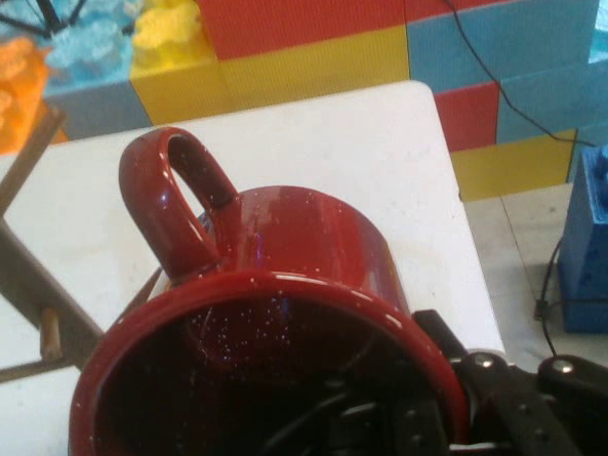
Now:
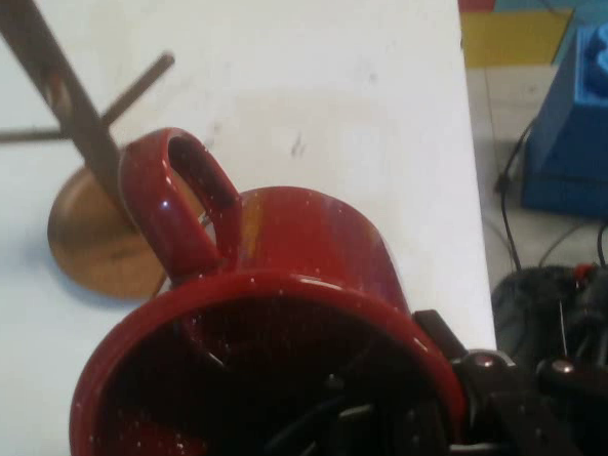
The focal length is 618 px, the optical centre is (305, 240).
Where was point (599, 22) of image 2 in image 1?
[602, 141]
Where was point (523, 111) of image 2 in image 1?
[547, 232]
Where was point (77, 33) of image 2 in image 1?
[93, 235]
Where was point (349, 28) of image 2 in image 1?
[347, 194]
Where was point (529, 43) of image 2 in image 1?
[539, 168]
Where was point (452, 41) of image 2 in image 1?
[449, 193]
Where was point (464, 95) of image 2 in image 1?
[470, 244]
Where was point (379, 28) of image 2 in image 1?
[376, 190]
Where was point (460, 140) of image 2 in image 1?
[473, 291]
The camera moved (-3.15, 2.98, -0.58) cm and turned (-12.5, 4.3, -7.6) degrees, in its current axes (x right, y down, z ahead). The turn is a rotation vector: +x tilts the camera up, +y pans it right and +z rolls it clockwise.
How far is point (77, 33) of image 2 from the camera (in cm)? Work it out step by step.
In image 1: (93, 235)
Lens distortion: small
Corrected for the turn = (93, 235) rotated by (12.5, -4.3, 7.6) degrees = (44, 62)
Parallax in x = 44 - 77 = -33 px
Pixels from centre = 44 - 305 = -261 px
Depth = (focal length * move right - pixels from centre * move ahead) / parallax = (618 * (-3.15) - (-261) * (-0.58)) / (-33) = (-1946.7 - 151.38) / (-33) = -2098.08 / (-33) = 63.6 cm
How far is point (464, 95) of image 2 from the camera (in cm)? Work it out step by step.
In image 1: (470, 244)
Lens distortion: small
Corrected for the turn = (470, 244) rotated by (12.5, -4.3, 7.6) degrees = (431, 128)
Parallax in x = 431 - 464 = -33 px
Pixels from centre = 431 - 305 = 126 px
Depth = (focal length * move right - pixels from centre * move ahead) / parallax = (618 * (-3.15) - 126 * (-0.58)) / (-33) = (-1946.7 - (-73.08)) / (-33) = -1873.62 / (-33) = 56.8 cm
